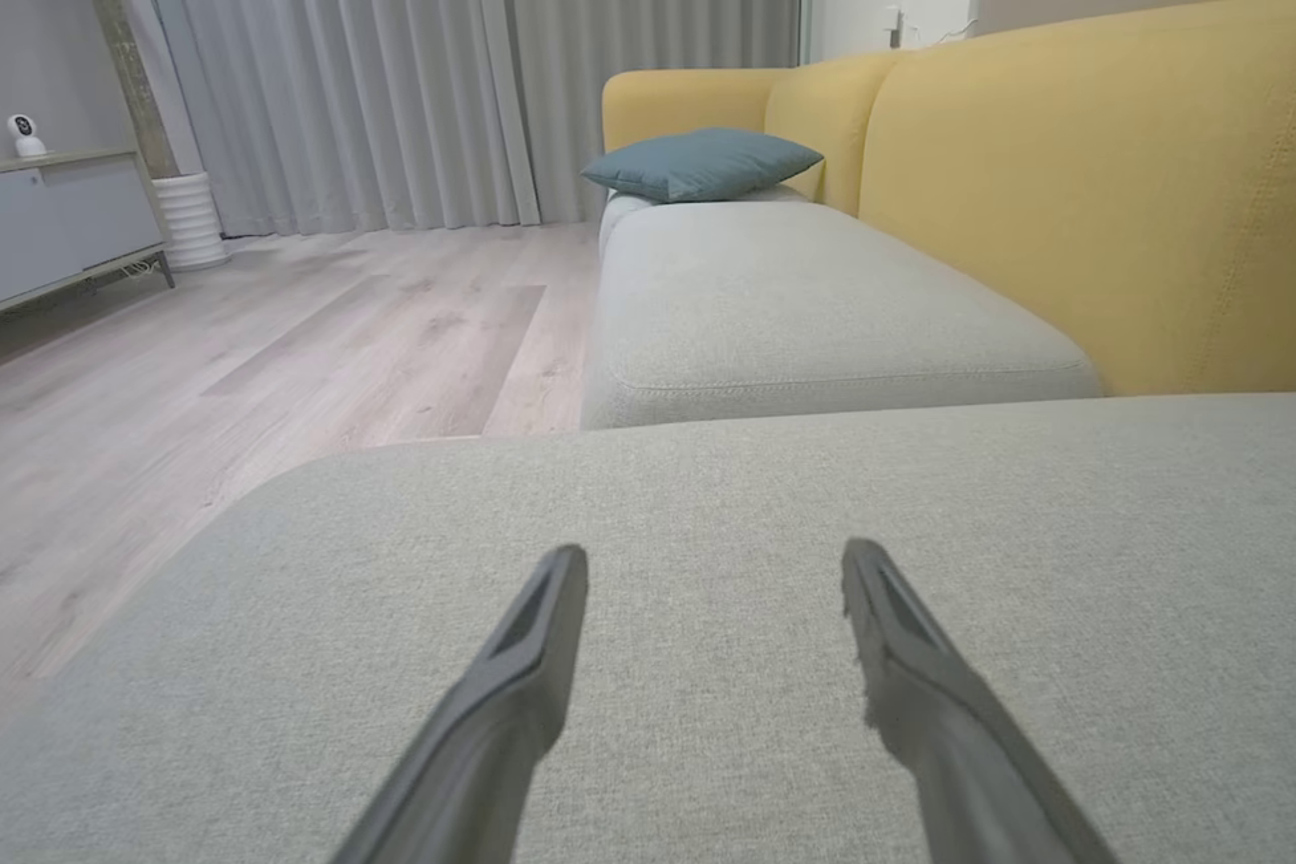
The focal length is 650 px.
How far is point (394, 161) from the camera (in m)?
3.289
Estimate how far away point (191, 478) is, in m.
1.175
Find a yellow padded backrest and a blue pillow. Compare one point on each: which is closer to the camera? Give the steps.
Yellow padded backrest: at (1215, 174), depth ≈ 58.3 cm
Blue pillow: at (714, 163), depth ≈ 159.3 cm
Depths: 58.3 < 159.3
Closer to the camera: yellow padded backrest
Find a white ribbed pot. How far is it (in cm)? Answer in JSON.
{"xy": [195, 250], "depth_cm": 266.6}
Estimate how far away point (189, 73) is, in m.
2.982
